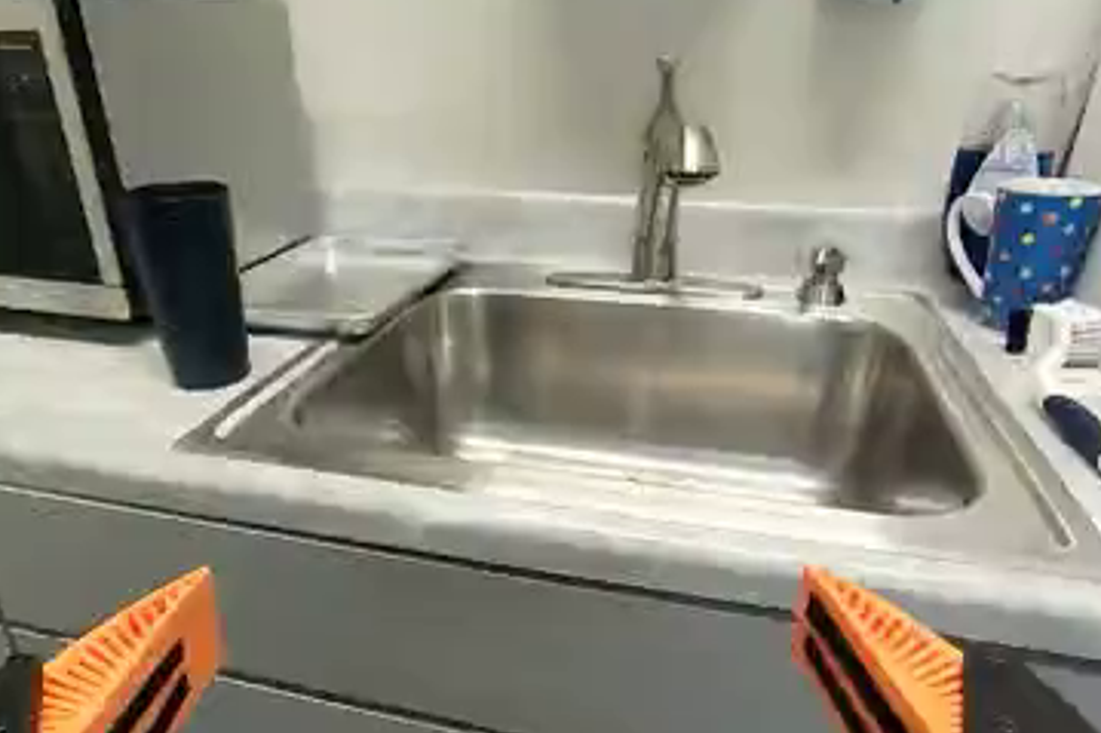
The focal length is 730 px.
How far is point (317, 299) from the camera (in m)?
0.81
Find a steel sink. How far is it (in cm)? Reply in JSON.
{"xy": [654, 378], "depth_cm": 86.8}
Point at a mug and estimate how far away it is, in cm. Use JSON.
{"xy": [1041, 243], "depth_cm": 69.3}
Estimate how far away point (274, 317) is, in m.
0.77
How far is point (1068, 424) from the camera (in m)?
0.54
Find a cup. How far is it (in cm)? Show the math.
Position in the image: (188, 292)
Endpoints: (142, 292), (239, 276)
Span in the image = sqrt((239 - 142)^2 + (292 - 276)^2) = 98 px
True span ≈ 8.1 cm
Depth = focal length * true span / span in the image = 730 * 8.1 / 98 = 60.3 cm
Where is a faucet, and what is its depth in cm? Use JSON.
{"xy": [660, 182], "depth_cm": 79.6}
